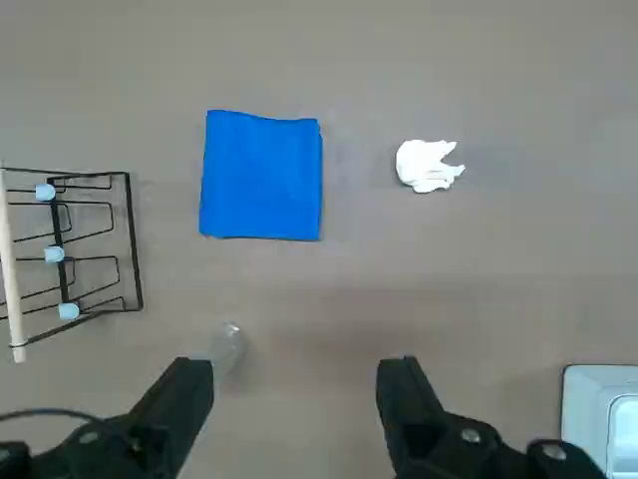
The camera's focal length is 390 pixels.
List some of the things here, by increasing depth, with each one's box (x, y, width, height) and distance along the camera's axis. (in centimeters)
blue folded cloth: [199, 110, 123, 130], 58.4 cm
crumpled white tissue: [396, 140, 70, 54], 58.8 cm
black wire rack: [2, 168, 142, 177], 62.7 cm

